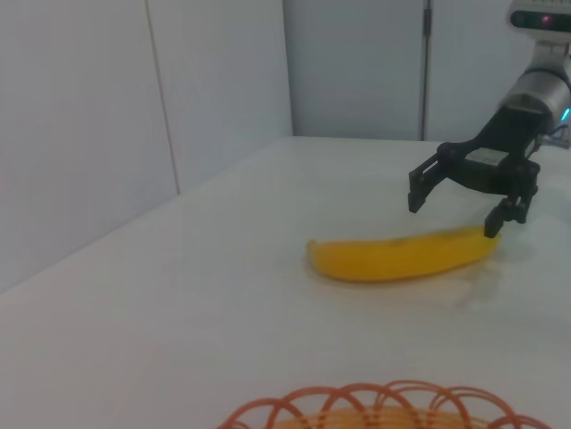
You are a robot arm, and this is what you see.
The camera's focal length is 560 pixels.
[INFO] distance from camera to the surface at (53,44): 57.7 cm
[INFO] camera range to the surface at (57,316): 50.3 cm
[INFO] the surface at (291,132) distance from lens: 108.3 cm
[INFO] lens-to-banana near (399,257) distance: 51.0 cm
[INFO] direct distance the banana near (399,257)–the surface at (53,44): 40.4 cm
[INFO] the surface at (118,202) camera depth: 68.8 cm
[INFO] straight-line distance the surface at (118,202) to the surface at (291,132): 47.0 cm
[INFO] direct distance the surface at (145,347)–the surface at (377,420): 21.0 cm
